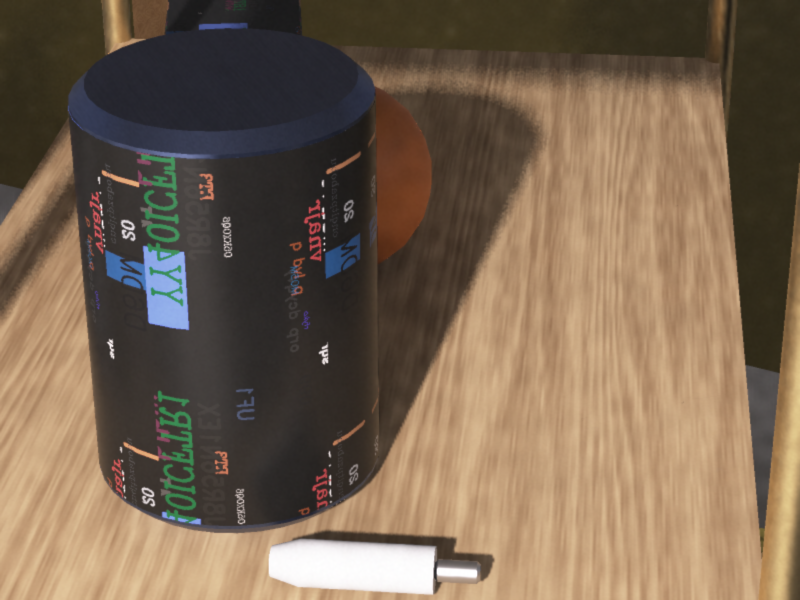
the plug seen at [367, 566] depth - 48.9 cm.
the can seen at [230, 274] or the spot at [602, 434] in front - The can seen at [230, 274].
depth of the spot at [648, 333] - 60.8 cm.
the spot at [785, 500] depth estimate - 42.8 cm.
the spot at [597, 43] depth value - 343.6 cm.
